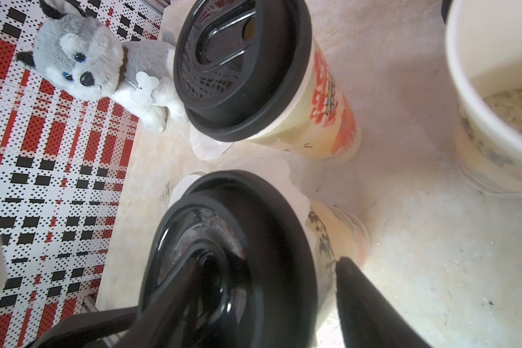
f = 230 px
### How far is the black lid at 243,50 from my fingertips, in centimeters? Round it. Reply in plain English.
The gap from the gripper tips to the black lid at 243,50 is around 9 cm.

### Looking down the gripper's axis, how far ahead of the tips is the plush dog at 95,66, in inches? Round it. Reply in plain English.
The plush dog at 95,66 lies ahead of the gripper tips, along the gripper axis, by 11 in.

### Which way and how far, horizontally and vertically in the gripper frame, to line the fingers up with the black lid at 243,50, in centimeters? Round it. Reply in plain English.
To center the black lid at 243,50 on the tool axis, the gripper moves 1 cm to the left and 8 cm up.

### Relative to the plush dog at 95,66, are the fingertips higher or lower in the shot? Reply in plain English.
The fingertips are lower in the shot.

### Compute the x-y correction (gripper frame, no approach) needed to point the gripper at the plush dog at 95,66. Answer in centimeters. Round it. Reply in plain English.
The alignment correction needed for the plush dog at 95,66 in the gripper's own frame is 26 cm to the left and 4 cm up.

